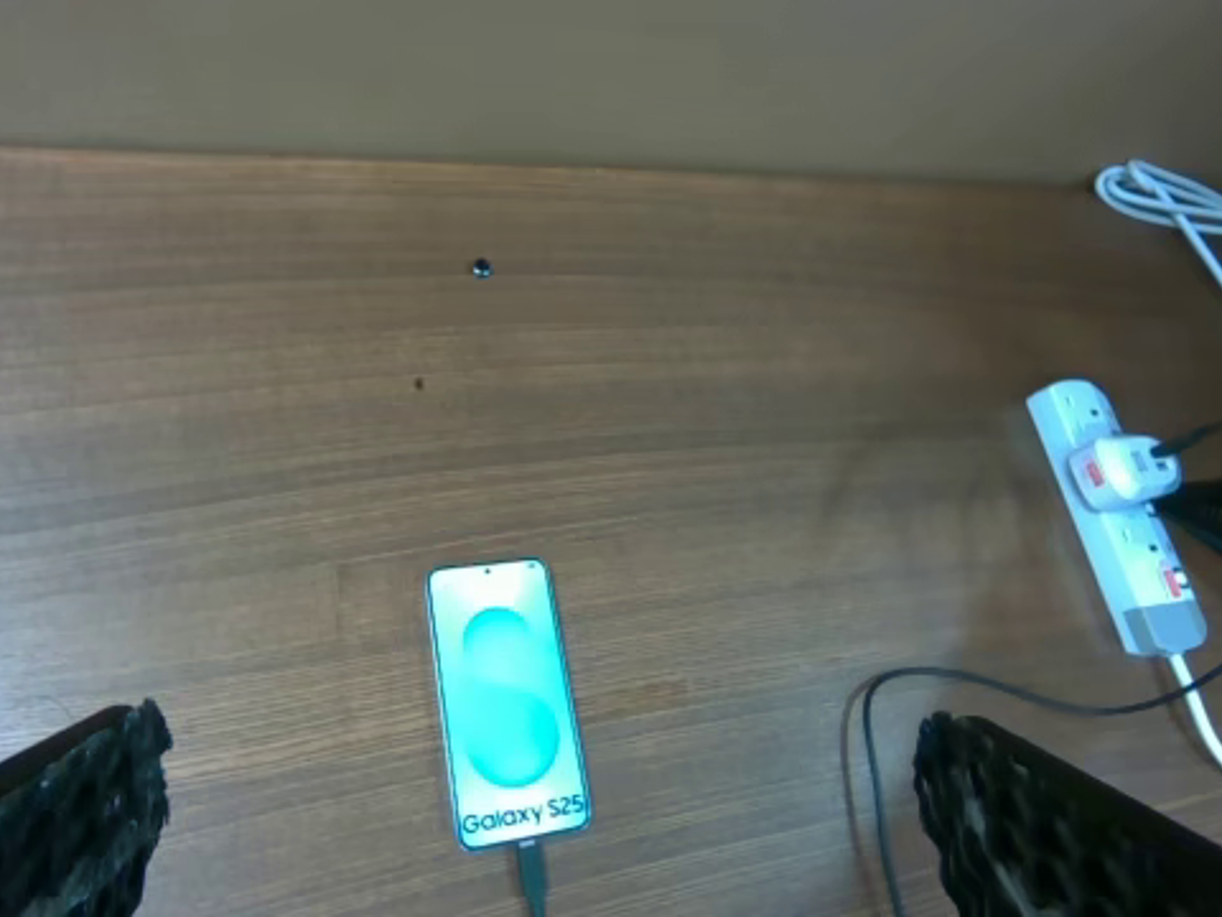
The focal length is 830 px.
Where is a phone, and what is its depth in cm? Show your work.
Position in the image: (512, 747)
Opposite edges: (487, 564), (526, 837)
Span in pixels = √((526 - 487)² + (837 - 564)²) = 276 px
Actual span ≈ 14.2 cm
Distance from the camera = focal length × actual span / span in pixels = 830 × 14.2 / 276 = 42.7 cm
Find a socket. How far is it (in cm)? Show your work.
Position in the image: (1134, 561)
Opposite edges: (1079, 534), (1150, 505)
Span in pixels = √((1150 - 1079)² + (534 - 505)²) = 77 px
Actual span ≈ 5.5 cm
Distance from the camera = focal length × actual span / span in pixels = 830 × 5.5 / 77 = 59.3 cm
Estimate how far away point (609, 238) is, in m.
0.589
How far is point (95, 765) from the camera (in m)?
0.083
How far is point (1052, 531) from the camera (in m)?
0.595
